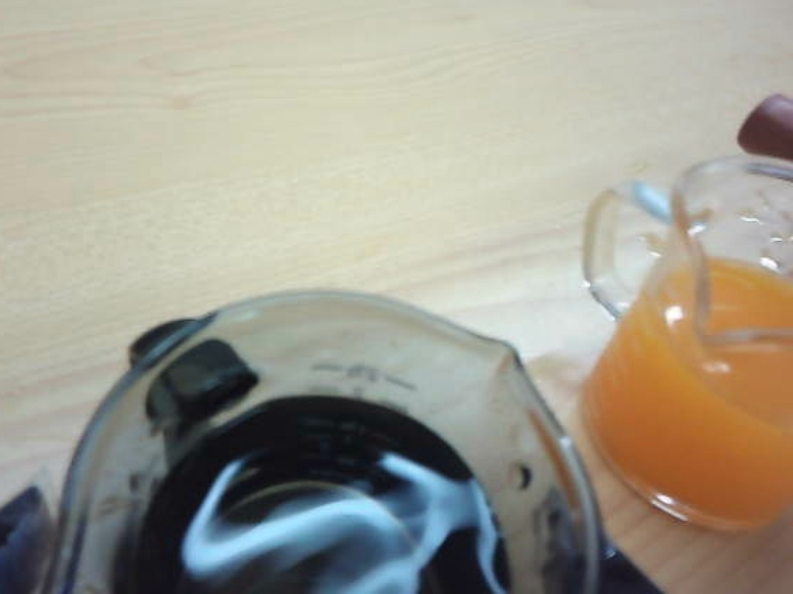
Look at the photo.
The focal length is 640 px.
Q1. If the hand keeps moving straight where it points, how far until the fingertips are level with the measuring cup @ [688, 393]?
A1. 31 mm

Q2. Say whether the measuring cup @ [688, 393] is left of the gripper.
A2. No

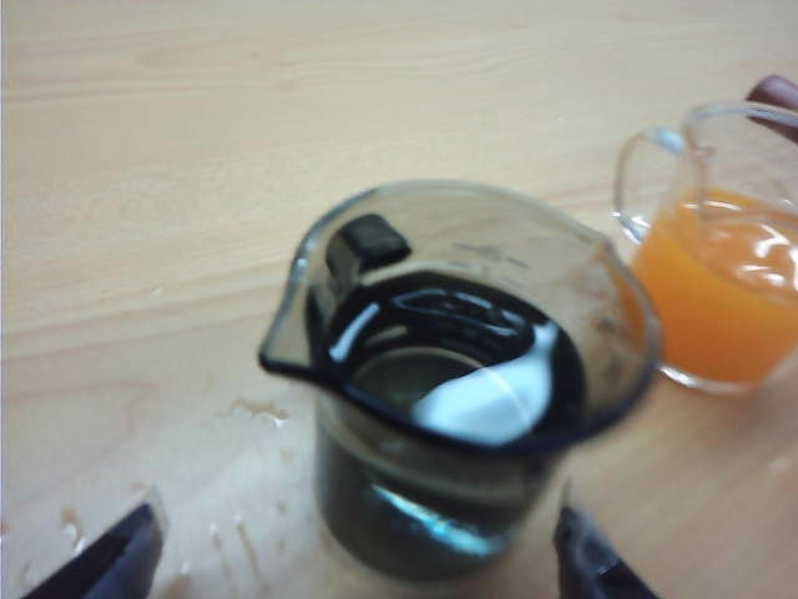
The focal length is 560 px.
Q3. If the hand keeps moving straight where it points, how far until the fingertips are level with the measuring cup @ [716, 258]?
A3. 63 mm

Q4. Say whether the measuring cup @ [716, 258] is left of the gripper.
A4. No

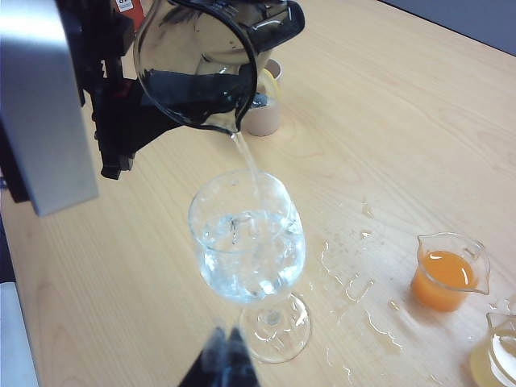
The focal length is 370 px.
Q5. If the hand keeps moving straight where it points, how far until the fingertips are level with the measuring cup @ [445, 297]?
A5. 181 mm

Q6. Say whether the measuring cup @ [445, 297] is left of the gripper.
A6. No

